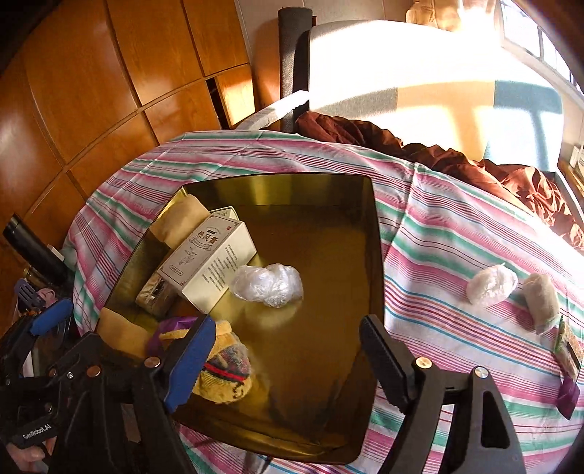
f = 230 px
Point [118, 320] and the white medicine box near [209, 261] sit about 4.7 inches from each other.
In the comparison between the white medicine box near [209, 261] and point [231, 196], the closer to the camera is the white medicine box near [209, 261].
In this photo, of point [231, 428] and the striped cloth near [457, 234], the more distant one is the striped cloth near [457, 234].
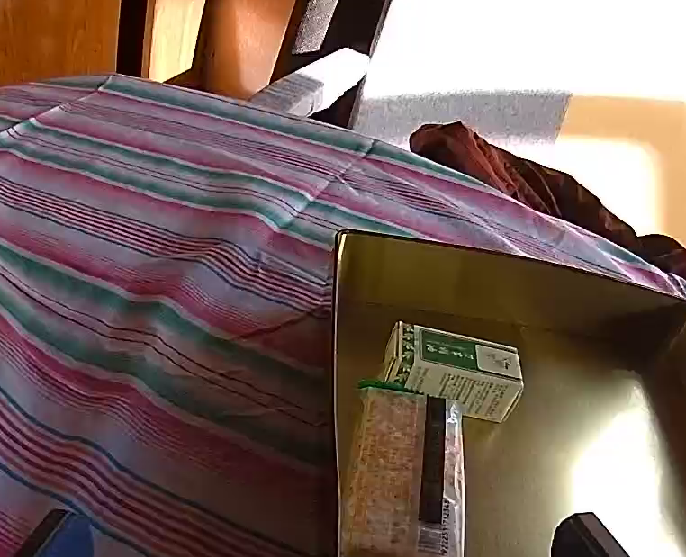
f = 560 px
The box near [455, 371] and the striped cloth near [55, 299] sit about 9.4 inches from each other.
In the comparison between point [94, 160] and the box near [455, 371], the closer to the camera is the box near [455, 371].
In this photo, of the striped cloth near [55, 299] and the brown cloth near [595, 209], the more distant one is the brown cloth.
